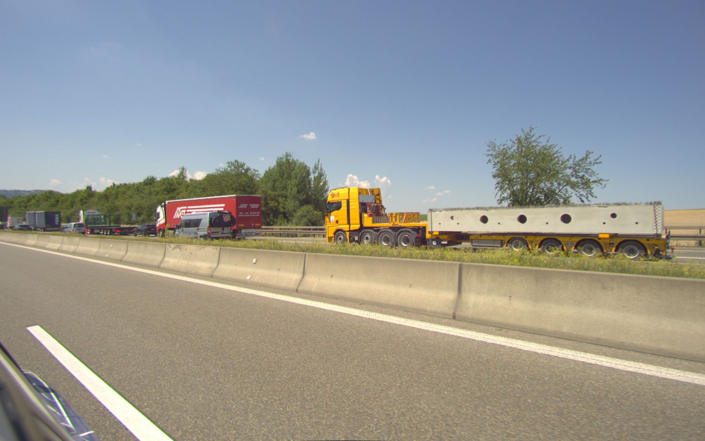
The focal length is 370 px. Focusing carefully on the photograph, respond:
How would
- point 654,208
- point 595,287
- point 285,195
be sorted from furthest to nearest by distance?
point 285,195, point 654,208, point 595,287

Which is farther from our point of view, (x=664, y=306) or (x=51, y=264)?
(x=51, y=264)

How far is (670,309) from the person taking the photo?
3.95 meters

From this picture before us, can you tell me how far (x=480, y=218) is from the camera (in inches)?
685

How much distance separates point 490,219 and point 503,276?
12731mm

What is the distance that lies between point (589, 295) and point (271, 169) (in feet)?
247

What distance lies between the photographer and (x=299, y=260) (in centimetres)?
794

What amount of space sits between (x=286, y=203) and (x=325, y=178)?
9.80 m

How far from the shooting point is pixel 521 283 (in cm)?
503

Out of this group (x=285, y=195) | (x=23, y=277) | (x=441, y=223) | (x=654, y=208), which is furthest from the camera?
(x=285, y=195)

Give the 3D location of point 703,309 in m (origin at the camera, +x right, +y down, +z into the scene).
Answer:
(3.73, 0.92, 3.83)

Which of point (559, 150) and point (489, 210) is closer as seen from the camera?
point (489, 210)

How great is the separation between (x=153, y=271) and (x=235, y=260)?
3.89m

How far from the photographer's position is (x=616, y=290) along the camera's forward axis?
4.38 meters

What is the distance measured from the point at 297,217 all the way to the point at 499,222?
44544 millimetres

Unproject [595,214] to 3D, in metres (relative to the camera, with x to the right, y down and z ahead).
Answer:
(9.72, -0.19, 14.37)

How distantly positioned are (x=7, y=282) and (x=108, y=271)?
97.5 inches

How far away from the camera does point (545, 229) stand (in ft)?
51.0

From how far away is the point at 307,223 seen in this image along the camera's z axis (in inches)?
2264

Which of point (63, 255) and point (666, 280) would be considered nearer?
point (666, 280)

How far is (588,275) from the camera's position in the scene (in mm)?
4524

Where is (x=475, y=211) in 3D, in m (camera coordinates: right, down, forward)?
(6.14, -0.38, 17.55)

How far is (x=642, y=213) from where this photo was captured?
13.4 m
